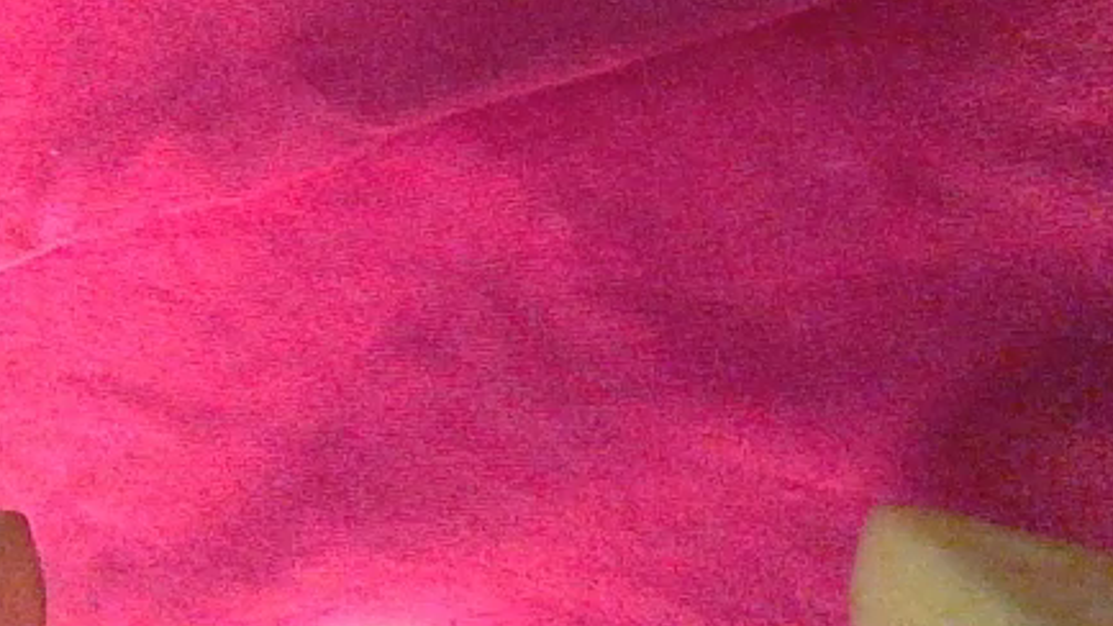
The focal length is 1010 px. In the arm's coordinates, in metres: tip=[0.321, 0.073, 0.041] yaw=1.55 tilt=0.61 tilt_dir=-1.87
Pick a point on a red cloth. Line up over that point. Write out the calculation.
Red cloth: pixel (439, 106)
Going straight down, the gripper lands at: (587, 422)
Offset right in the image ≈ -0.019 m
Offset up in the image ≈ 0.036 m
Image right, in the arm's axes = (cos(yaw), sin(yaw)) = (cos(1.55), sin(1.55)) = (0.021, 1.000)
Image up, in the arm's axes = (-sin(yaw), cos(yaw)) = (-1.000, 0.021)
Move = offset right × image right + offset up × image up = -0.019 × (0.021, 1.000) + 0.036 × (-1.000, 0.021) = (-0.036, -0.018) m
Target = tip + move = (0.321, 0.073) + (-0.036, -0.018) = (0.285, 0.055) m
Length of the move = √((-0.036)² + (-0.018)²) = 0.040 m
Lined up already (within 0.02 m)? 0.040 ≥ 0.02, so no
